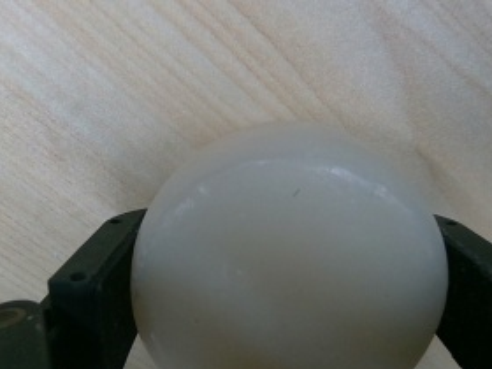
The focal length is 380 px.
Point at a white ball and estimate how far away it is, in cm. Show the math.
Location: (290, 267)
Edges: (132, 272), (445, 272)
Size in pixels = 445 − 132 = 313 px
True size ≈ 6.2 cm
Distance from the camera = focal length × true size ÷ size in pixels = 380 × 6.2 ÷ 313 = 7.5 cm
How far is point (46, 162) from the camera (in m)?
0.103
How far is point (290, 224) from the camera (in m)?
0.069
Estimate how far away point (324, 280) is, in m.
0.072
